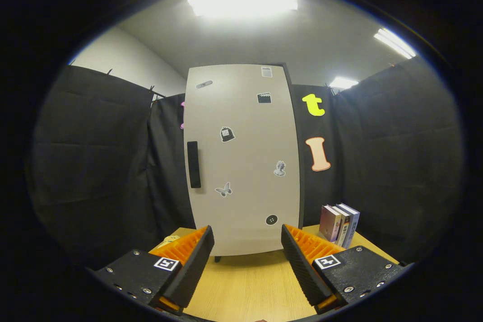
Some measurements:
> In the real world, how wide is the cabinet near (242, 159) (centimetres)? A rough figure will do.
34 cm
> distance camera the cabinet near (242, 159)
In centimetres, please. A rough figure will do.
44 cm
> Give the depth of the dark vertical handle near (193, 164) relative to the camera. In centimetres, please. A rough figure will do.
40 cm
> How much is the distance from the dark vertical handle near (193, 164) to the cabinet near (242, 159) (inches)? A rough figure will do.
6 in
